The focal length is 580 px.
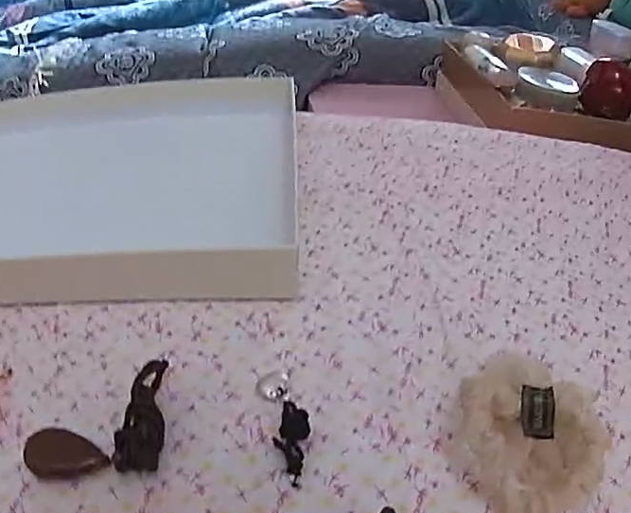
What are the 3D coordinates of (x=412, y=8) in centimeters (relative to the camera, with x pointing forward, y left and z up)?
(95.1, -17.2, 44.2)

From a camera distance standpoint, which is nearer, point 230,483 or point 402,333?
point 230,483

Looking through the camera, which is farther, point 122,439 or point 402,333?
point 402,333

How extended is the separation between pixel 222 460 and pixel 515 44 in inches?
24.50

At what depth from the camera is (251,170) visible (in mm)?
406

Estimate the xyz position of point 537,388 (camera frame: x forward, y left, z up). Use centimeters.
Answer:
(24.5, -10.1, -5.6)

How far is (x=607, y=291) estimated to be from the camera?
326mm

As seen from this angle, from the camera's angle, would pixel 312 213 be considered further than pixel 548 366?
Yes

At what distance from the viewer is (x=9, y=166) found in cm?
42.4

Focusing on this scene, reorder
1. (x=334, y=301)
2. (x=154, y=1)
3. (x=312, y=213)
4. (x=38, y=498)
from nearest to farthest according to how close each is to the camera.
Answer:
1. (x=38, y=498)
2. (x=334, y=301)
3. (x=312, y=213)
4. (x=154, y=1)

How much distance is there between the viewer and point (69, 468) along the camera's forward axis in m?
0.21

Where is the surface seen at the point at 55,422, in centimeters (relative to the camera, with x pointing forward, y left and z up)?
(23.6, 11.7, -7.1)

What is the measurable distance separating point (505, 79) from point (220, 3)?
89.5 centimetres

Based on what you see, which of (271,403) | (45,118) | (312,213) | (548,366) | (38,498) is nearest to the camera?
(38,498)

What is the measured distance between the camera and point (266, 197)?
379 mm

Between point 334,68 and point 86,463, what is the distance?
26.01 inches

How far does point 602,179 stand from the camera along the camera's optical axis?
1.410 feet

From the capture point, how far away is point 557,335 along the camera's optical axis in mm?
293

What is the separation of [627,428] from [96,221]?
0.33m

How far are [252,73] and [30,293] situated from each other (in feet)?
1.77

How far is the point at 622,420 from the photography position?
0.816 feet

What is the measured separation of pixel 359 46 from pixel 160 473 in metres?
0.68

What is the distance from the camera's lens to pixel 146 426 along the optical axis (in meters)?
0.22
